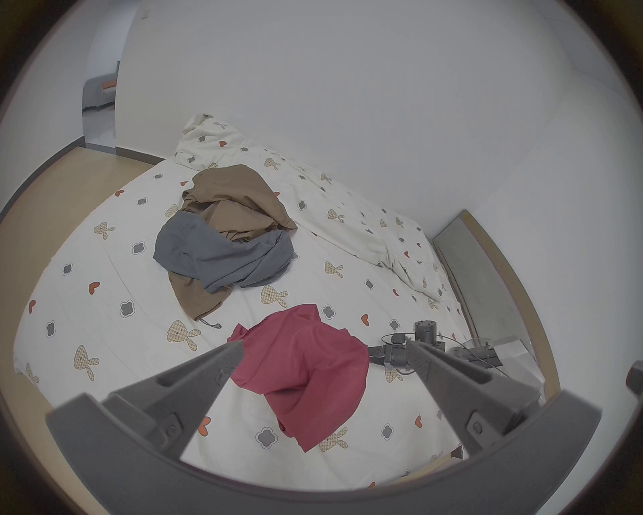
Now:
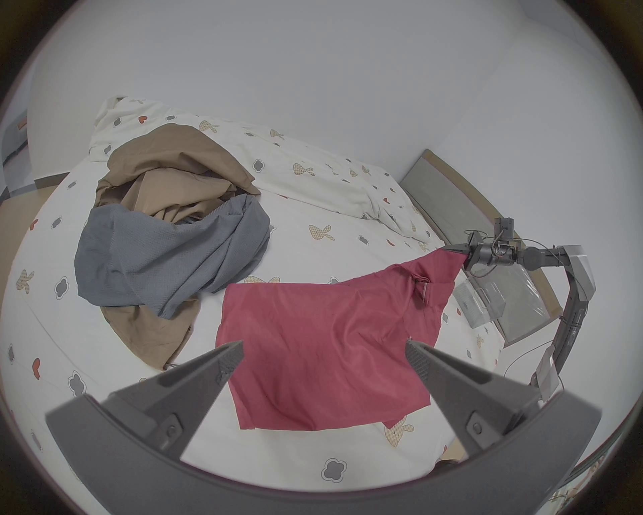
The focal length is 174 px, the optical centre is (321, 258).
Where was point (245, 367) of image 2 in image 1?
[243, 337]
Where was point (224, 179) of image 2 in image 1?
[270, 217]
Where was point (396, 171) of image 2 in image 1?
[432, 226]
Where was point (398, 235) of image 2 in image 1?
[408, 287]
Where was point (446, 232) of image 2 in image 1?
[465, 294]
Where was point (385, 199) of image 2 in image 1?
[406, 253]
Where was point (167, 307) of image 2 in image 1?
[211, 286]
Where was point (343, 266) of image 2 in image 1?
[340, 299]
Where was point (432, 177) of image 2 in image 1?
[464, 239]
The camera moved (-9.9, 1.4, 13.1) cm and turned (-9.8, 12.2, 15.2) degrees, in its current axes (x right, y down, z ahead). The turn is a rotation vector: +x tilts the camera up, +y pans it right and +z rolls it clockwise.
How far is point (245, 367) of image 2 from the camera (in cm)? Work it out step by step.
Same point in image 1: (243, 337)
Lens distortion: too large to triangulate
Depth by eye ≈ 21.7 cm
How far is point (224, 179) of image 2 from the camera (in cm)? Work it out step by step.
Same point in image 1: (270, 217)
Lens distortion: too large to triangulate
Depth by eye ≈ 30.3 cm
